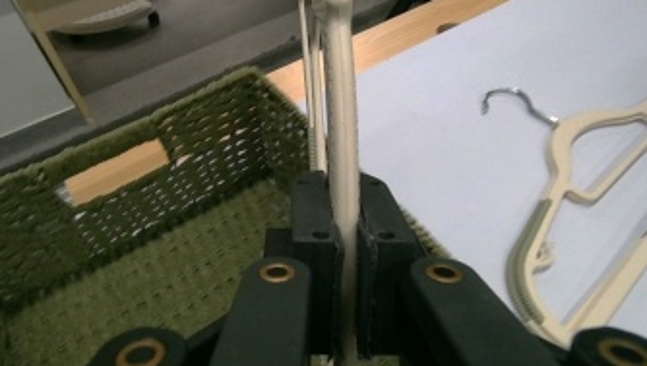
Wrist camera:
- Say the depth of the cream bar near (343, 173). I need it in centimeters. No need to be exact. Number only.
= 8
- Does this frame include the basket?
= Yes
